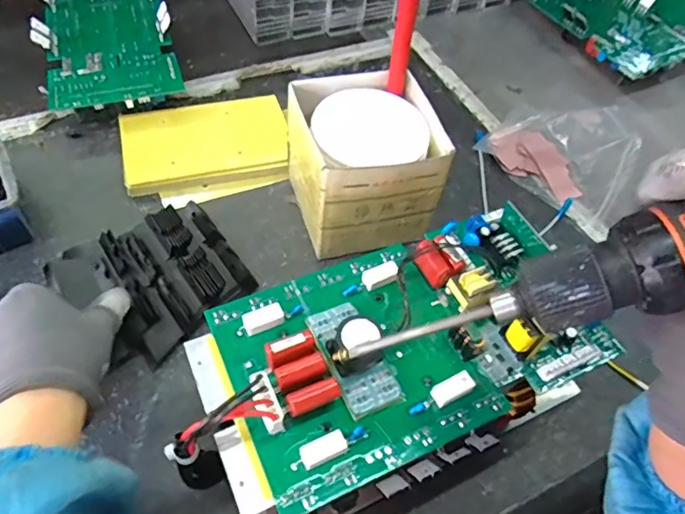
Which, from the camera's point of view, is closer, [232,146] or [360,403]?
[360,403]

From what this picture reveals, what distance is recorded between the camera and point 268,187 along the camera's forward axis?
51.2 cm

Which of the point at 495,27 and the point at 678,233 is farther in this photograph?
the point at 495,27

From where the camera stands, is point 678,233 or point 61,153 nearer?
point 678,233

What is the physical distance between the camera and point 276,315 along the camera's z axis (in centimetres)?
30.3

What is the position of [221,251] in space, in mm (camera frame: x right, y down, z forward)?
(-104, -5, 439)

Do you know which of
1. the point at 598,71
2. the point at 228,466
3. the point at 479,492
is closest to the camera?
the point at 228,466

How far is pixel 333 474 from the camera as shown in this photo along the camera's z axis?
260 millimetres

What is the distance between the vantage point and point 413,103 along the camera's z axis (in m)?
0.445

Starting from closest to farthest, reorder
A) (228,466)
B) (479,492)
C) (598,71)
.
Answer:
(228,466)
(479,492)
(598,71)

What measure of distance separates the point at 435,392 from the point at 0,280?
0.363m

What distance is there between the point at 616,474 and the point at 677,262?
13.1cm

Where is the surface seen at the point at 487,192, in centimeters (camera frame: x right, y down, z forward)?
(15.1, -6.8, 53.9)

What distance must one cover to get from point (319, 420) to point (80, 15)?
1.901ft

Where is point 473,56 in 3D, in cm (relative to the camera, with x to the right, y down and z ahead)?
(17.8, -27.3, 70.0)

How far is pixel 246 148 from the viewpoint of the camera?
52.1 centimetres

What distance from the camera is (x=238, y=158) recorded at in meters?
0.515

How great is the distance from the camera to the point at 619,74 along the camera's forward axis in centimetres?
69.8

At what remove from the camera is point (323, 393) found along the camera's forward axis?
267 millimetres

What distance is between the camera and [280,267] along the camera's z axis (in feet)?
1.486

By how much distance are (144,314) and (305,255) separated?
146 millimetres

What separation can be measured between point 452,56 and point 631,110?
0.244 meters

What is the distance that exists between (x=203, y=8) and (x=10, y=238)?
0.455 meters
